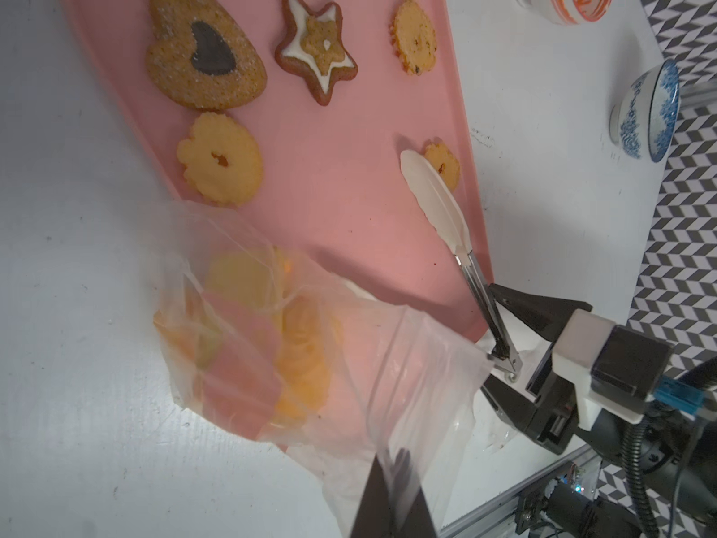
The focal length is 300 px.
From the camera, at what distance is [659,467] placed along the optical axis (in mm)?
192

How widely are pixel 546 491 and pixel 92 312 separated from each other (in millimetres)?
656

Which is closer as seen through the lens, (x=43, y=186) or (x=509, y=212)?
(x=43, y=186)

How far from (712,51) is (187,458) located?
0.89m

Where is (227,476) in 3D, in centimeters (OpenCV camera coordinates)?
(-9.0, 13.4, 20.6)

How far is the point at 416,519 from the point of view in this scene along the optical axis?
6.2cm

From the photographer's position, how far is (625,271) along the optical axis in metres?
0.60

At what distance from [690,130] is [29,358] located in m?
1.01

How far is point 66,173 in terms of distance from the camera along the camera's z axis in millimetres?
146

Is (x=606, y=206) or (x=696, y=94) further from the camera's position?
(x=696, y=94)

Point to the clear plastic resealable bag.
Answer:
[410, 373]

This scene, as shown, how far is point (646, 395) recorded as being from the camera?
0.13 m

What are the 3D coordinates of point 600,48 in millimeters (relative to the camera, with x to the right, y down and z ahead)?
(331, -283, 410)

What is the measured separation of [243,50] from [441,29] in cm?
16.7

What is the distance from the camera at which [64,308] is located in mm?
151

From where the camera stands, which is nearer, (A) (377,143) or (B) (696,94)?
(A) (377,143)

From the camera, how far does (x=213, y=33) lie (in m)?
0.16

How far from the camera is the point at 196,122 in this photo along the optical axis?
0.536 ft
